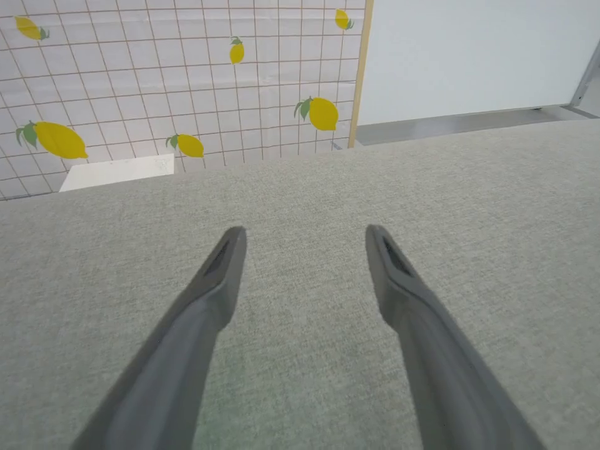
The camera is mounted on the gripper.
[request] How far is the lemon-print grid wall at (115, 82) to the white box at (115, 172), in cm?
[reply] 18.4
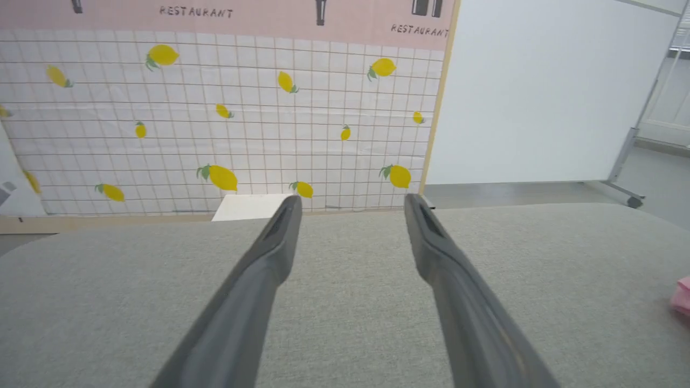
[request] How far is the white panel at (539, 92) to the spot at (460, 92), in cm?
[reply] 35.7
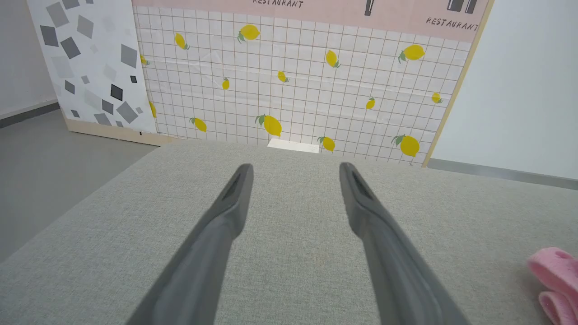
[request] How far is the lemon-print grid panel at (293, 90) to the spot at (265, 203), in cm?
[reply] 66.3
